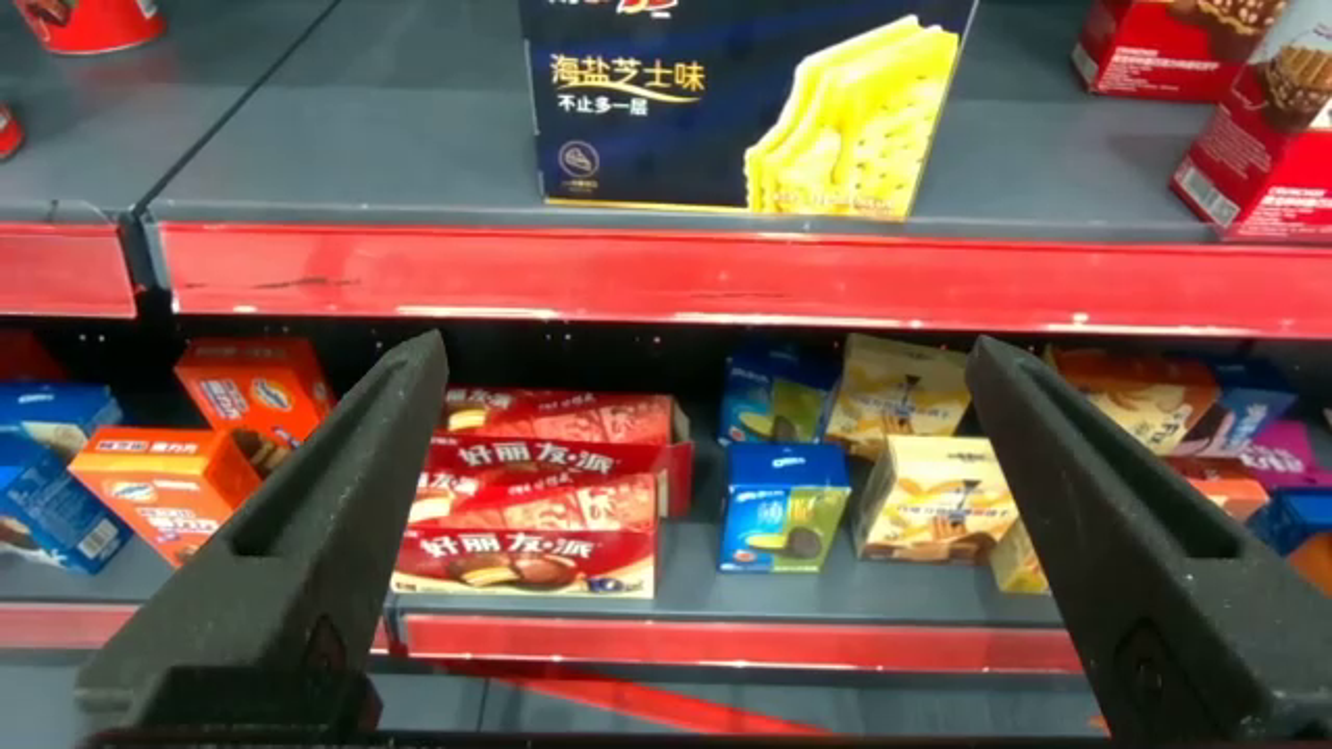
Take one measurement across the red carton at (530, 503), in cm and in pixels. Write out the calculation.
True size ≈ 12.3 cm
Opposite edges: (528, 592), (533, 440)
Size in pixels = sqrt((533 - 528)^2 + (592 - 440)^2) = 152 px
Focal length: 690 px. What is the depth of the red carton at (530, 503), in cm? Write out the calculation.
Depth = focal length * true size / size in pixels = 690 * 12.3 / 152 = 55.8 cm
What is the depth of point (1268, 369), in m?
0.566
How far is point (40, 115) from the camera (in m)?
0.341
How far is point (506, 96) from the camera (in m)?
0.354
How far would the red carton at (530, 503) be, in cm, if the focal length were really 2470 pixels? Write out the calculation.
Depth = focal length * true size / size in pixels = 2470 * 12.3 / 152 = 199.9 cm
